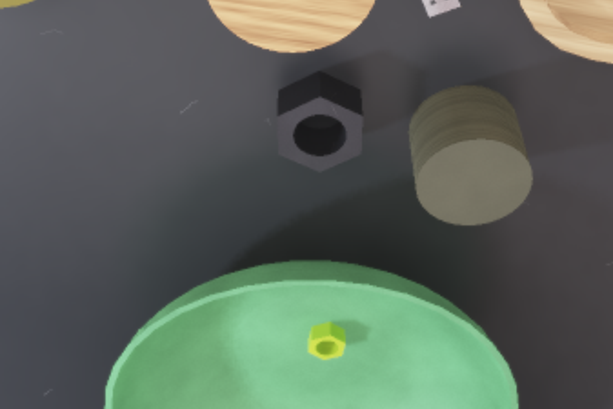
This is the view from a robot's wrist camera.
- Distance of the cylinder seen at (468, 155) from the gripper fingertips? In inches, please.
- 9.0 in away.
- How far off are the gripper fingertips from the nut seen at (330, 346)? In inches, please.
- 13.2 in in a straight line.
- Need the left-right offset of the nut seen at (319, 140) wrt the fingertips. In inches, please.
- Probably 0.5 in to the right.
- For the next grasp on point (459, 184), shift left or shift right?
- Right!
- What is the depth gap between the gripper fingertips and the nut seen at (319, 140), along the approach direction only? In inches, please.
- Roughly 8.4 in.
